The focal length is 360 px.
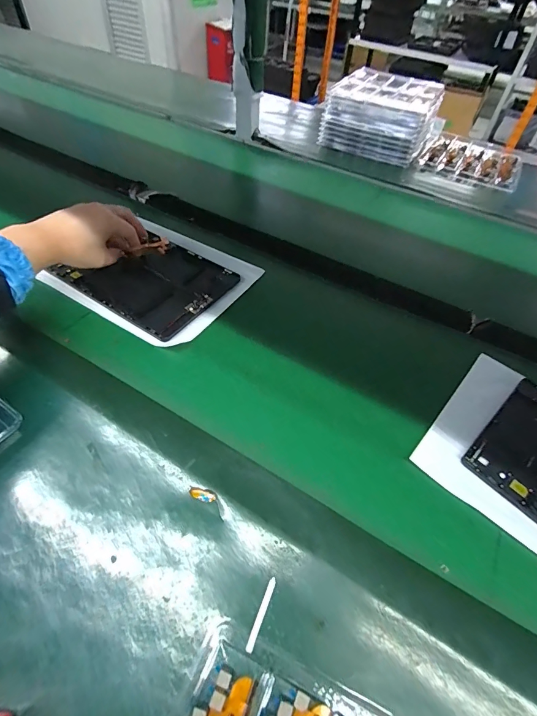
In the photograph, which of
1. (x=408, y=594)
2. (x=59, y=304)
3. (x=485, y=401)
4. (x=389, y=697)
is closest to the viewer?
(x=389, y=697)

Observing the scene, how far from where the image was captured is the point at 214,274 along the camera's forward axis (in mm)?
516

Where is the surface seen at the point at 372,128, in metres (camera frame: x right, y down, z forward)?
(0.236, -0.521, 0.815)

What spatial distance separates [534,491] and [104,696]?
1.278ft

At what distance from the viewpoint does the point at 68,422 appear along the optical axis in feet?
1.170

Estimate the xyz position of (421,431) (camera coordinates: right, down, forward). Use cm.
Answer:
(15.8, 7.6, 37.2)

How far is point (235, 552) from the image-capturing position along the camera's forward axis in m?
0.289

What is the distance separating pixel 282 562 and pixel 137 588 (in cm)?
11.3

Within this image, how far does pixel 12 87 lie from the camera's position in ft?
3.702

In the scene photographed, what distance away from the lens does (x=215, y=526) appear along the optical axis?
0.986ft

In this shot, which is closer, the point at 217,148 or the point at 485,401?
the point at 485,401

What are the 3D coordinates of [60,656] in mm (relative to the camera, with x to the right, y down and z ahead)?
(-144, 207, 249)

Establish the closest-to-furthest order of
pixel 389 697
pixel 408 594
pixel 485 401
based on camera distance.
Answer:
pixel 389 697, pixel 408 594, pixel 485 401

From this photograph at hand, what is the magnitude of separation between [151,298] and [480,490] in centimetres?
43.2

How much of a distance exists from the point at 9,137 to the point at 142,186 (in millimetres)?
448

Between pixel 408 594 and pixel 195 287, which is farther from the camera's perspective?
pixel 195 287

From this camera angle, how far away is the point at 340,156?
2.824ft

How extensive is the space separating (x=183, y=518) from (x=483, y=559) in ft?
0.840

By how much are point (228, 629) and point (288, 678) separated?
1.95 inches

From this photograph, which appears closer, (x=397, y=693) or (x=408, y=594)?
(x=397, y=693)

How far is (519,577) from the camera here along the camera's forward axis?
0.978 ft

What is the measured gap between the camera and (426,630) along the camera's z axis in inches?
10.07

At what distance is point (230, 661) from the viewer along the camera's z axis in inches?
9.70
